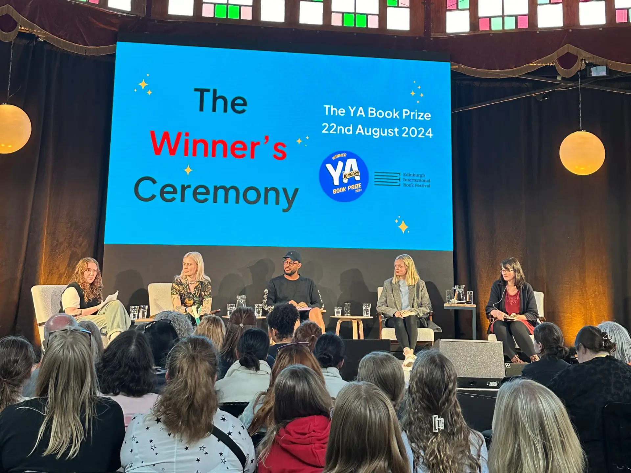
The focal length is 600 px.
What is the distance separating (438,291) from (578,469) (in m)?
5.03

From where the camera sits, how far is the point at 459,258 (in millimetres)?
6922

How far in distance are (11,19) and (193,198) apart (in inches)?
94.8

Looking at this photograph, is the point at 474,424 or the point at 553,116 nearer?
the point at 474,424

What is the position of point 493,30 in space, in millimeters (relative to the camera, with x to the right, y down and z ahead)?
(2016, -2337, 6789)

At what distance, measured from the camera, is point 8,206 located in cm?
607

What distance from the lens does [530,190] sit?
7074mm

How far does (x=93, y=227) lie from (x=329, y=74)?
301cm

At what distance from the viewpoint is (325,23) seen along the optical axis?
22.2 ft

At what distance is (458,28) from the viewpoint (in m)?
6.89

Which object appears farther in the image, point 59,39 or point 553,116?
point 553,116

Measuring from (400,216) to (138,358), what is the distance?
4.66 m

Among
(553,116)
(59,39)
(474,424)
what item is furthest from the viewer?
(553,116)

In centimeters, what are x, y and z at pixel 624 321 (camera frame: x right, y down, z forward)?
(355, 98, 688)

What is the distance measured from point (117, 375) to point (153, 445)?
0.46m

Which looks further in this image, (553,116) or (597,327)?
(553,116)

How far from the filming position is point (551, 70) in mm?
7105

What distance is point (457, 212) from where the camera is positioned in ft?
23.0

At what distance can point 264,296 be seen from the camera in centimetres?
624

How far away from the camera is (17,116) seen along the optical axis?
216 inches

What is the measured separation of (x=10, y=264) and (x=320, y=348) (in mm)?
4454

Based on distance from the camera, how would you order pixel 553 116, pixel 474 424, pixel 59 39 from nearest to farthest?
1. pixel 474 424
2. pixel 59 39
3. pixel 553 116

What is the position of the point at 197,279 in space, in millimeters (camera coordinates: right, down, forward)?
(-1112, 403, 5625)
